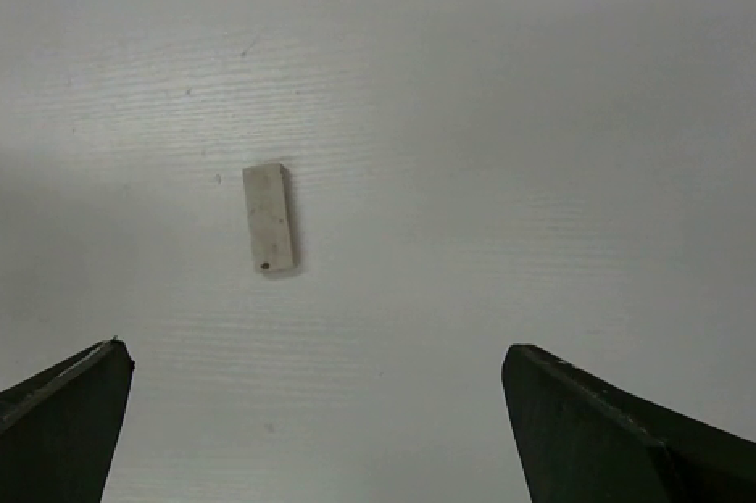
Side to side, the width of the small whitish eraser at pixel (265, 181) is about 0.021 metres.
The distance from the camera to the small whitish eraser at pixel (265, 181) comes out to 0.320 metres.
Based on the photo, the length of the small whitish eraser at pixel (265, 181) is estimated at 0.054 metres.
